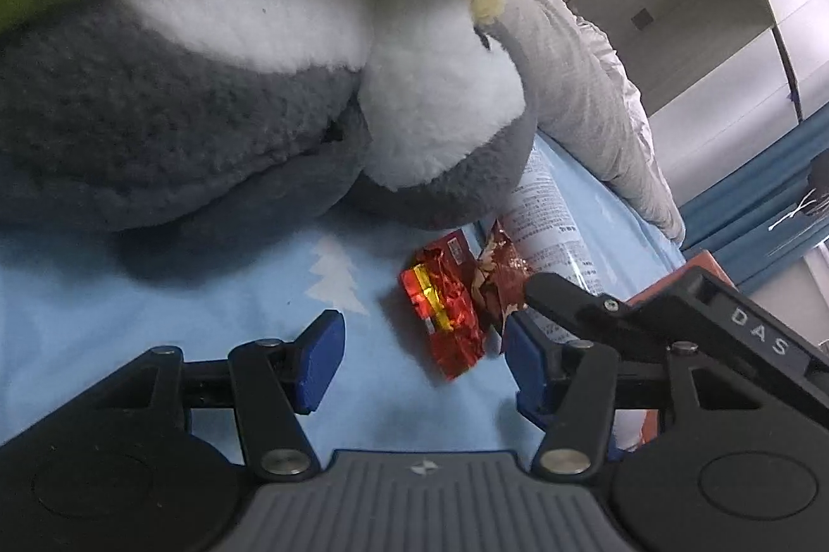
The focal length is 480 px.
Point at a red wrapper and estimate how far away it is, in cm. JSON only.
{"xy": [436, 289], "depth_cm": 20.1}
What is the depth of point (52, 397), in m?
0.087
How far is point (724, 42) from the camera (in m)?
1.585
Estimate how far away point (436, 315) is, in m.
0.197
